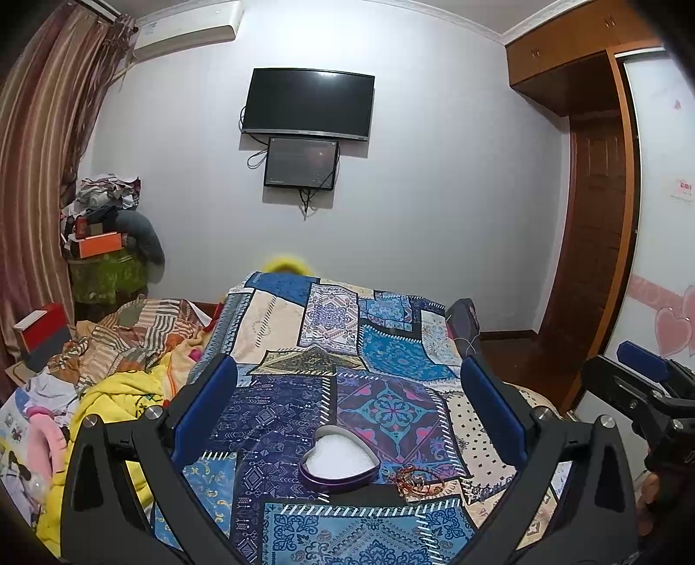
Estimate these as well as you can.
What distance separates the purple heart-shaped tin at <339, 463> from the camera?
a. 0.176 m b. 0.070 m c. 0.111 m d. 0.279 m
d. 0.279 m
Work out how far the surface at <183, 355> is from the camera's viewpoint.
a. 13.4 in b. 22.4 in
b. 22.4 in
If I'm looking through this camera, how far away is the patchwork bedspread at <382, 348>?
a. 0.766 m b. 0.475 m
a. 0.766 m
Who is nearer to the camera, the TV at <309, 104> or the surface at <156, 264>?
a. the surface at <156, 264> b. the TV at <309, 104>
b. the TV at <309, 104>
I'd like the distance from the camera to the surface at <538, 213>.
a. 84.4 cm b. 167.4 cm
b. 167.4 cm
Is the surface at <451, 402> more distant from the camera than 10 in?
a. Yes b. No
a. Yes
